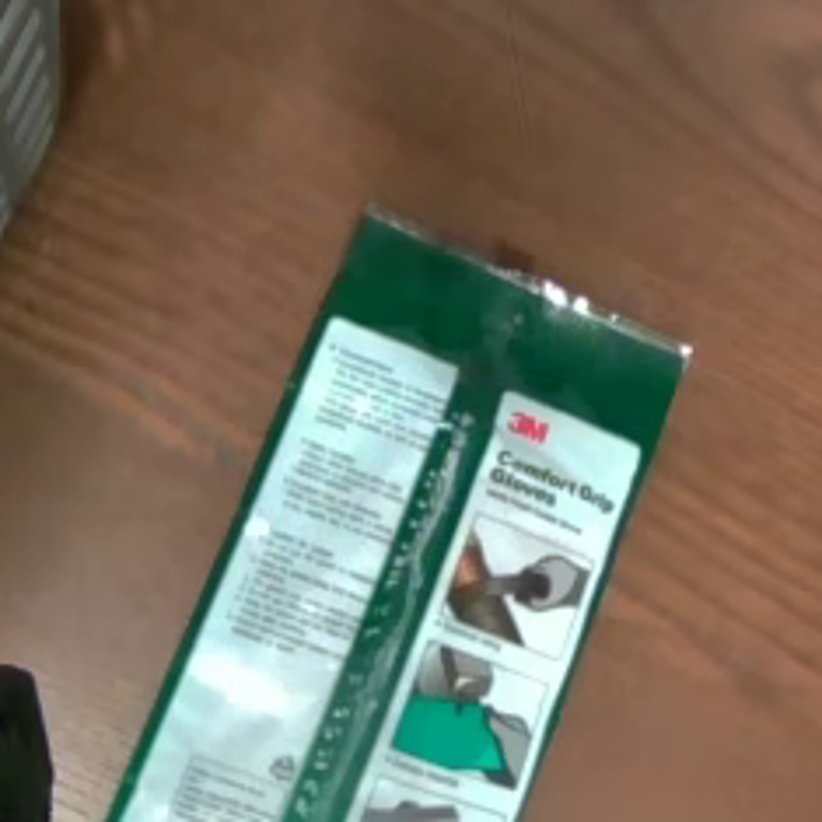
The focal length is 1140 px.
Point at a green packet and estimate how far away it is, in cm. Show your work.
Position in the image: (355, 715)
Edge pixels: (211, 577), (557, 721)
Size in the image = sqrt((557 - 211)^2 + (721 - 577)^2) = 375 px
True size: about 13.5 cm
Depth = focal length * true size / size in the image = 1140 * 13.5 / 375 = 41.0 cm
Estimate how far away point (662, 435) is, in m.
0.455
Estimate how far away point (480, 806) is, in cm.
40.0
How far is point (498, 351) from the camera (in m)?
0.435
